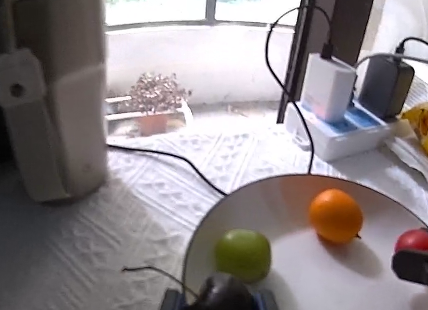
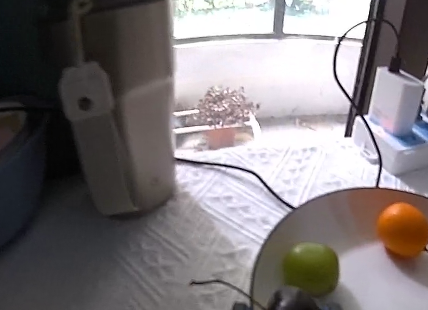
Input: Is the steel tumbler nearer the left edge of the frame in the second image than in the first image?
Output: No.
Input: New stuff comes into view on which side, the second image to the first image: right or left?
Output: Right.
